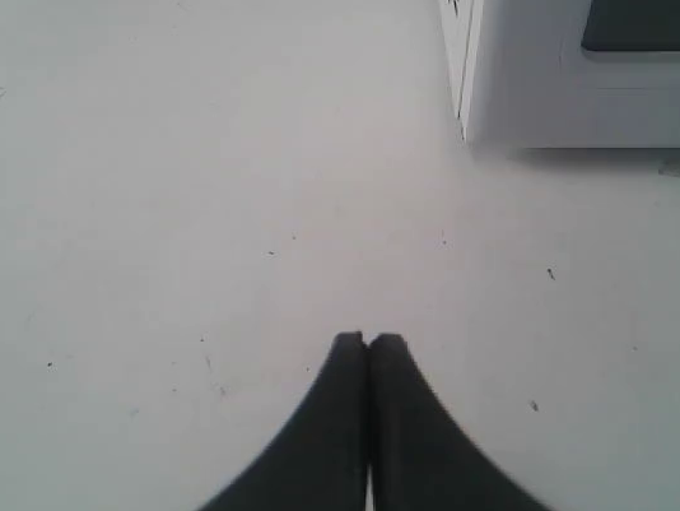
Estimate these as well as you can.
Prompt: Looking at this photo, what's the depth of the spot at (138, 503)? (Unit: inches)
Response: 9.5 in

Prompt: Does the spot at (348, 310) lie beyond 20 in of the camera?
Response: no

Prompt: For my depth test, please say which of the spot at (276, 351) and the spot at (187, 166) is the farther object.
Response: the spot at (187, 166)

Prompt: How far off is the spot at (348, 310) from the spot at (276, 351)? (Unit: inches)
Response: 1.6 in

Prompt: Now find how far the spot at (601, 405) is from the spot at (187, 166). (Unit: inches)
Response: 10.4 in

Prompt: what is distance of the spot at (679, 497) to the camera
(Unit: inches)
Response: 9.3 in

